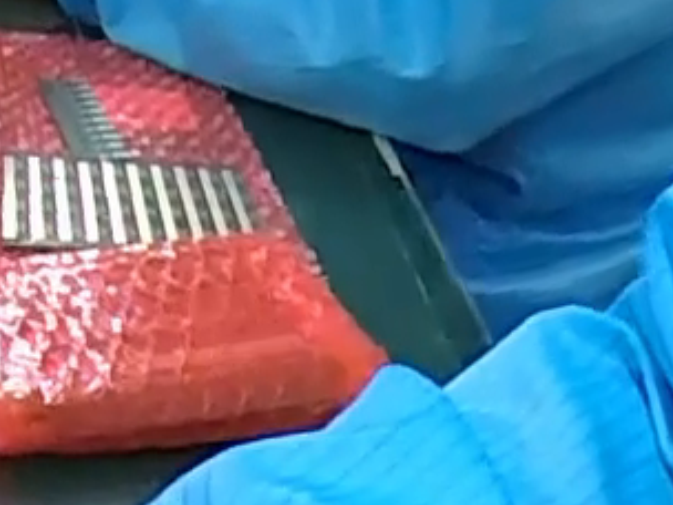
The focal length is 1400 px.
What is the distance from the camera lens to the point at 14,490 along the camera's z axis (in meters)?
0.385

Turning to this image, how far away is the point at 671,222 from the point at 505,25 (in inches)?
13.37

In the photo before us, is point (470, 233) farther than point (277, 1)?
Yes

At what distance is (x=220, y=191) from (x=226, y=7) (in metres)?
0.149

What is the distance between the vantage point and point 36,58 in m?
0.693

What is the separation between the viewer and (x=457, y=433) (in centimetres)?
29.5

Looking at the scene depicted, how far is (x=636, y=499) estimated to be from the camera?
1.017 feet

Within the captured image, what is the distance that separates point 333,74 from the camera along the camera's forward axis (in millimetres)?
653

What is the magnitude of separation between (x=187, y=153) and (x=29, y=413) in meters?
0.254

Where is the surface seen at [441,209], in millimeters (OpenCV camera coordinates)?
(60, -25, 805)

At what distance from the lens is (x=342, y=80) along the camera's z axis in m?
0.655

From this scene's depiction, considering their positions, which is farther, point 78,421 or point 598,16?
point 598,16

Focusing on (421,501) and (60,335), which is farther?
(60,335)

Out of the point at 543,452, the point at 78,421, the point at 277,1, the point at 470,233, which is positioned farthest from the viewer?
the point at 470,233

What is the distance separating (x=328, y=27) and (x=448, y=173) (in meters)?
0.175

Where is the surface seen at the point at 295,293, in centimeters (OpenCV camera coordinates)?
(-1.4, 1.3, 46.2)

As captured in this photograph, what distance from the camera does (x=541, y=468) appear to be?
30.7 centimetres

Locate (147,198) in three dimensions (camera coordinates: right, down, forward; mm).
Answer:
(-76, -22, 558)

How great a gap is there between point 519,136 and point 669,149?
0.312 feet

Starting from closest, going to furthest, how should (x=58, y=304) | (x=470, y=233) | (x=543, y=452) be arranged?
(x=543, y=452)
(x=58, y=304)
(x=470, y=233)

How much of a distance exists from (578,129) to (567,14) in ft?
0.463

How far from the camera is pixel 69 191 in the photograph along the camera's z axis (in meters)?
0.556

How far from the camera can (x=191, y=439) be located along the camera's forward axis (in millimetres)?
400
